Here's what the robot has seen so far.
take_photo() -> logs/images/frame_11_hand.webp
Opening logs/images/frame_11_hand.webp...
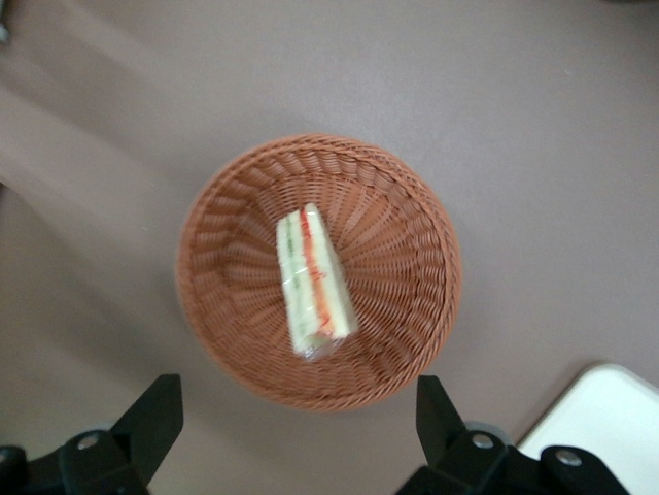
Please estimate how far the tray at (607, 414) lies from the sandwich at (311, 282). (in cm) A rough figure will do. My estimate is 39 cm.
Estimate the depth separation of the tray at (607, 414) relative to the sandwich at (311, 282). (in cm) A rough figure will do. Looks like 10 cm.
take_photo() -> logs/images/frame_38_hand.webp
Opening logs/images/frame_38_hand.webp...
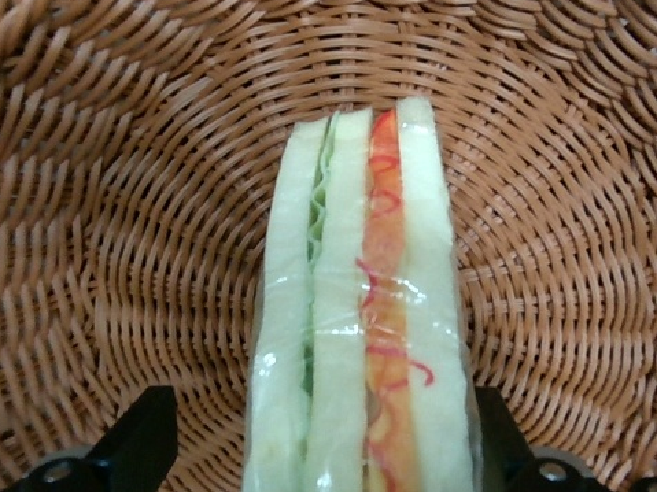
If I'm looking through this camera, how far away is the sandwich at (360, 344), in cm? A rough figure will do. Its depth is about 12 cm.
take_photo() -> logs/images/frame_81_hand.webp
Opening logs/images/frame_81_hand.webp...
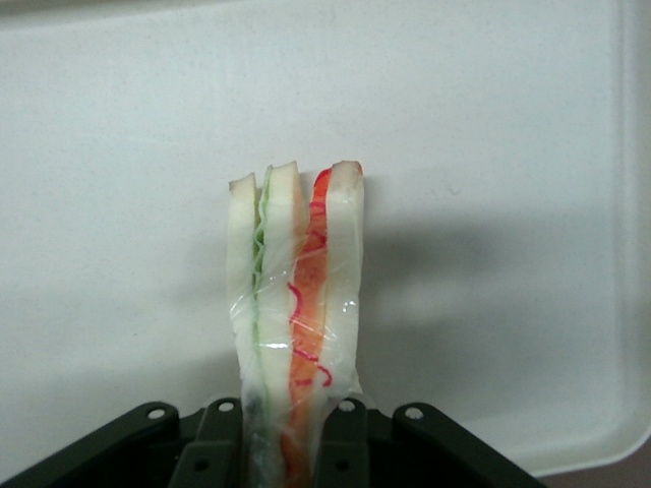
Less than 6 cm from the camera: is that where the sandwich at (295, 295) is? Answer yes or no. No
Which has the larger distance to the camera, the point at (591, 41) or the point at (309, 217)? That would be the point at (591, 41).
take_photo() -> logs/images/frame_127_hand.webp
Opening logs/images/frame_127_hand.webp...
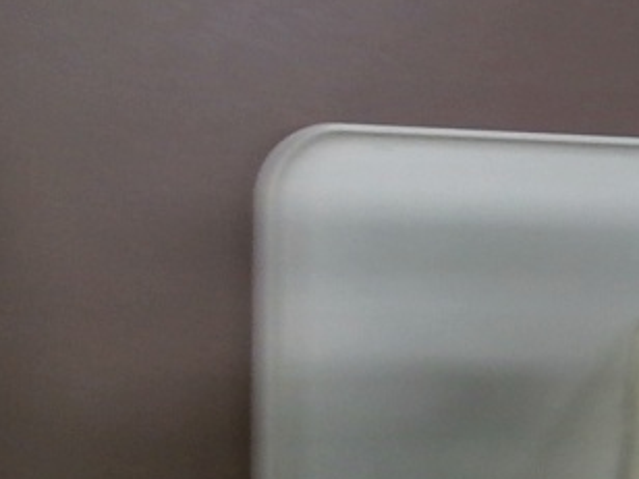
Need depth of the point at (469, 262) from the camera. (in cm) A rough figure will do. About 37 cm.
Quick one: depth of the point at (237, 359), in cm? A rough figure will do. Looks like 39 cm.
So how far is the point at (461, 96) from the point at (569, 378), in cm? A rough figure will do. About 14 cm apart.
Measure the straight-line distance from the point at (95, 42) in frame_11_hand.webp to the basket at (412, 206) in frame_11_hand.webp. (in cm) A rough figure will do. I'd say 38 cm.
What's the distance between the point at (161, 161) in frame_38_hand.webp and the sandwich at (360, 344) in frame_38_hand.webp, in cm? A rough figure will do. Roughly 11 cm in a straight line.
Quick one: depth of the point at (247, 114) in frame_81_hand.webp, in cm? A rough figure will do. Roughly 18 cm from the viewpoint.
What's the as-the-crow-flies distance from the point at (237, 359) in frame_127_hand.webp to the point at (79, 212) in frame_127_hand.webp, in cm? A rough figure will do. Approximately 10 cm.
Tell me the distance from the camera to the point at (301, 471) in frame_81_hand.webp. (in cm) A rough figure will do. 11 cm.
